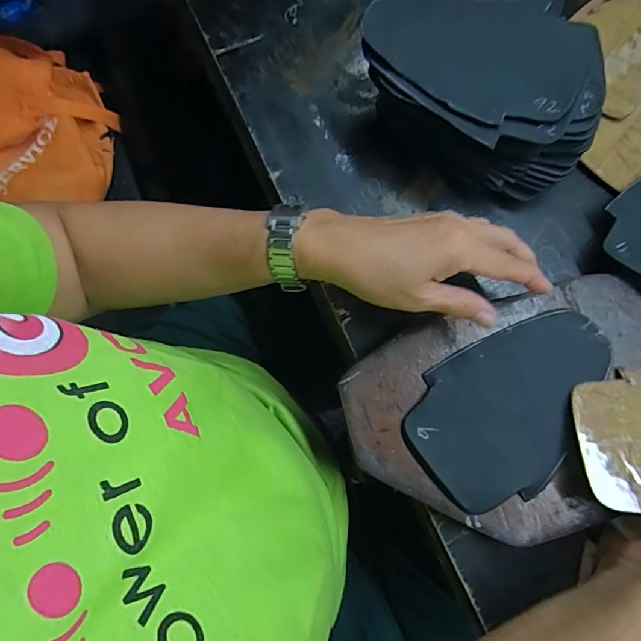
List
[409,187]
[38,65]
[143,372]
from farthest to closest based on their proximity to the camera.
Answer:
[38,65], [409,187], [143,372]

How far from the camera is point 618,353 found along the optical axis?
335mm

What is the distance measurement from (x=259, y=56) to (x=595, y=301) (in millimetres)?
360

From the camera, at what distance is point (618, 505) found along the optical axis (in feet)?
0.948

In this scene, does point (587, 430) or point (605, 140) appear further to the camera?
point (605, 140)

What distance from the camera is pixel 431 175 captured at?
380 mm

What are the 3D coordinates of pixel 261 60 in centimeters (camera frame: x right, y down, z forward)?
(-5.3, -23.8, 40.4)

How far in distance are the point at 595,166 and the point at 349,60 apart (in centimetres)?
23.7

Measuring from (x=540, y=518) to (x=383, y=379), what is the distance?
0.487ft

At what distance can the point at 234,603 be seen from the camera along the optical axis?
203 millimetres

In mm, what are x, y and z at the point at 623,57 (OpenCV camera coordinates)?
(279, -241, 398)

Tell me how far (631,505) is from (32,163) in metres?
0.729

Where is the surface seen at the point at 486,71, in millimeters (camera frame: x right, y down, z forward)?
(119, -178, 313)

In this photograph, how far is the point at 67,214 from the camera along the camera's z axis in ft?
1.013

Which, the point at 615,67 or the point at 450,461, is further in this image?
the point at 615,67

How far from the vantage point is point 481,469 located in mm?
314

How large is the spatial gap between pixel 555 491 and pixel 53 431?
0.319 m

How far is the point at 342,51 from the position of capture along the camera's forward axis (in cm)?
40.6

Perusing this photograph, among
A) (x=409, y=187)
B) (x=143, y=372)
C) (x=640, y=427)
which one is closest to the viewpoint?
(x=143, y=372)

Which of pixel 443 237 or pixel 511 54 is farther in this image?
pixel 511 54

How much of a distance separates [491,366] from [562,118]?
18.3 centimetres

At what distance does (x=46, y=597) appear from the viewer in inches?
6.22

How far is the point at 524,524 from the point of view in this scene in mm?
312
